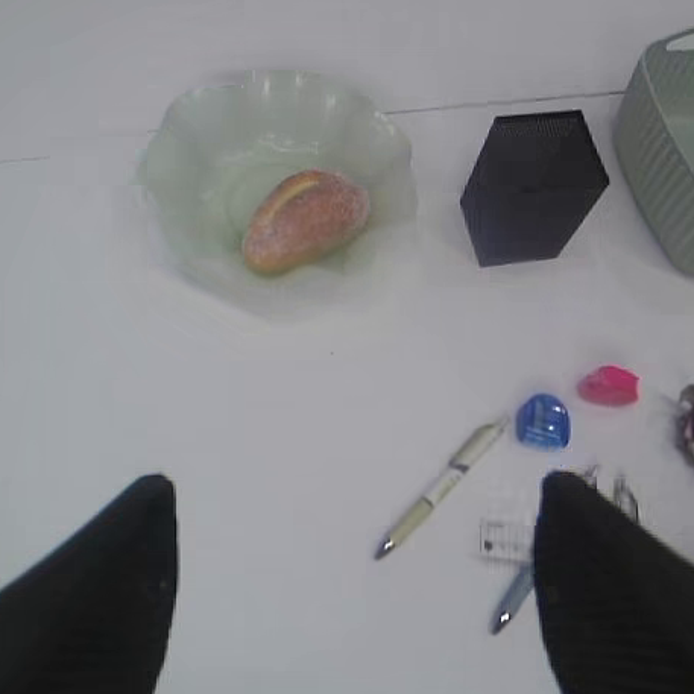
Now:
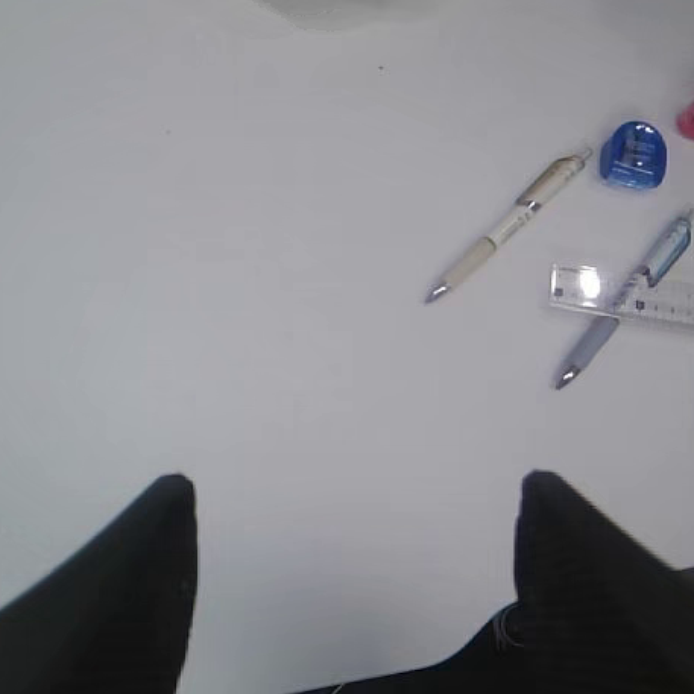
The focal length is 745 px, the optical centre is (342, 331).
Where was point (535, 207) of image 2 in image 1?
[464, 469]
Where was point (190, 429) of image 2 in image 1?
[168, 692]
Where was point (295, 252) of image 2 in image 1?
[261, 518]
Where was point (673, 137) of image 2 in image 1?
[577, 404]
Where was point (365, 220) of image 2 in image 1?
[321, 486]
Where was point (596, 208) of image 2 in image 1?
[516, 467]
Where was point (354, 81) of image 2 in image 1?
[310, 364]
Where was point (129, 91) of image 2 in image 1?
[123, 382]
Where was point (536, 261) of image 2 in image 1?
[469, 517]
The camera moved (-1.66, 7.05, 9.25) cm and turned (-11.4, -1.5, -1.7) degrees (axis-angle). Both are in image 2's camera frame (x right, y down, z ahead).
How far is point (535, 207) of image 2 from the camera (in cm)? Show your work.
In image 1: (464, 469)
Lens distortion: small
Corrected for the turn = (464, 469) rotated by (11.4, 1.5, 1.7) degrees = (480, 323)
Shift in y = 323 - 207 = 116 px
Pixels from centre = 323 - 331 = -8 px
Depth = (focal length * move down - pixels from centre * move ahead) / shift = (745 * 7.05 - (-8) * 9.25) / 116 = (5252.25 - (-74)) / 116 = 5326.25 / 116 = 45.9 cm
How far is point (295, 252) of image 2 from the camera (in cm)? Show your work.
In image 1: (261, 518)
Lens distortion: small
Corrected for the turn = (261, 518) rotated by (11.4, 1.5, 1.7) degrees = (280, 364)
Shift in y = 364 - 252 = 112 px
Pixels from centre = 364 - 331 = 33 px
Depth = (focal length * move down - pixels from centre * move ahead) / shift = (745 * 7.05 - 33 * 9.25) / 112 = (5252.25 - 305.25) / 112 = 4947 / 112 = 44.2 cm
